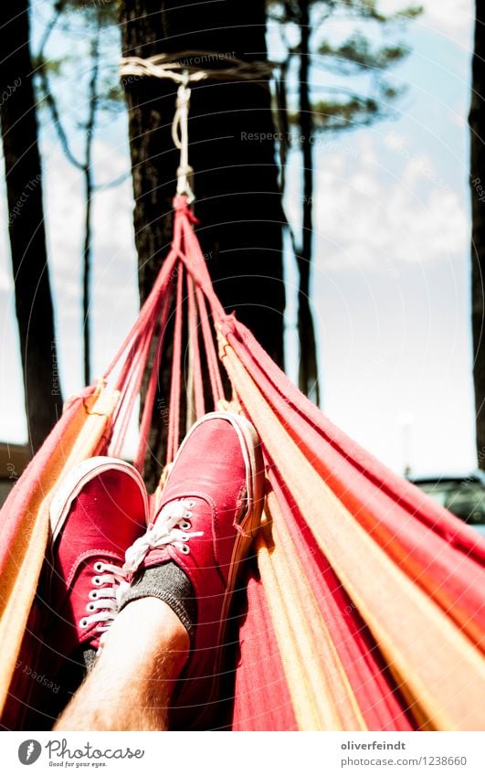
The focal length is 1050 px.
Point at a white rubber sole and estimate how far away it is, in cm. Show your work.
Position in the image: (245, 525)
Opposite edges: (198, 728), (245, 418)
Span in the image = sqrt((245 - 198)^2 + (728 - 418)^2) = 314 px
True span ≈ 29.8 cm
Distance = focal length * true span / span in the image = 1050 * 29.8 / 314 = 99.6 cm
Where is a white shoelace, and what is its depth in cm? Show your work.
Position in the image: (103, 597)
Opposite edges: (98, 651), (110, 563)
Span in the image = sqrt((110 - 98)^2 + (651 - 563)^2) = 89 px
True span ≈ 8.0 cm
Distance = focal length * true span / span in the image = 1050 * 8.0 / 89 = 94.4 cm
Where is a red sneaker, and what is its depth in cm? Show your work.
Position in the image: (206, 541)
Opposite edges: (190, 725), (217, 412)
Span in the image = sqrt((217 - 190)^2 + (725 - 412)^2) = 314 px
True span ≈ 28.9 cm
Distance = focal length * true span / span in the image = 1050 * 28.9 / 314 = 96.6 cm
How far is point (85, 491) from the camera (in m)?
0.997
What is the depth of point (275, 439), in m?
0.989
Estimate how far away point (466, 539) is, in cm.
79.8
